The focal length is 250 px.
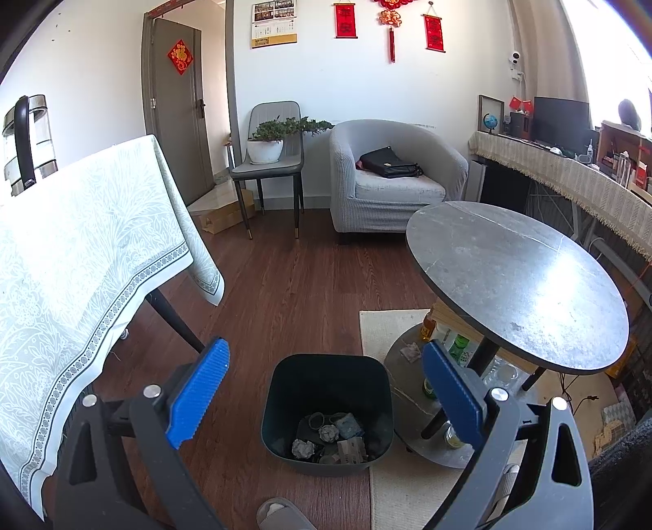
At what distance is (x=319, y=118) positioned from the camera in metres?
1.482

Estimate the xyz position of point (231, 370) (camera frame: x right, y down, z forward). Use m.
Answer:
(-0.310, 0.336, 0.751)

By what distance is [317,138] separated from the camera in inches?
60.43

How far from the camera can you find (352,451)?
484 mm

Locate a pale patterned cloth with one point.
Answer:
(73, 260)

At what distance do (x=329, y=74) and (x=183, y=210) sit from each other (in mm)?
1477

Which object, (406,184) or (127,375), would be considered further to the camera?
(406,184)

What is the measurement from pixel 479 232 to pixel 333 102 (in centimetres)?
148.7

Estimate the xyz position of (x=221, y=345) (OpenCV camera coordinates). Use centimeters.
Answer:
(-4.8, 3.5, 10.6)

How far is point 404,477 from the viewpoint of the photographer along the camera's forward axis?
1.468 feet

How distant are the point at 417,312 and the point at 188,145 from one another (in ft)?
8.222

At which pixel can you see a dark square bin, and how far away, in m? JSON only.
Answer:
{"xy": [326, 379], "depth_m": 0.522}

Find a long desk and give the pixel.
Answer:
[570,183]

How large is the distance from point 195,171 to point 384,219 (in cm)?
208.8

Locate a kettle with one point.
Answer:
(26, 143)

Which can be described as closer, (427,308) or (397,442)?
(397,442)

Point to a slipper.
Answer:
(281,513)

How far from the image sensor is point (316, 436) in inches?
22.24

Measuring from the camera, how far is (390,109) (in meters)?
1.413

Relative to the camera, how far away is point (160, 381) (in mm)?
682

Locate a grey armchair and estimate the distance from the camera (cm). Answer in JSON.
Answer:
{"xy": [390, 179], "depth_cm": 121.8}

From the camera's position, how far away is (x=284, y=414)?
489 mm

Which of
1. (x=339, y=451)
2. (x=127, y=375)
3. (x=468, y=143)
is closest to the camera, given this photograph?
(x=339, y=451)
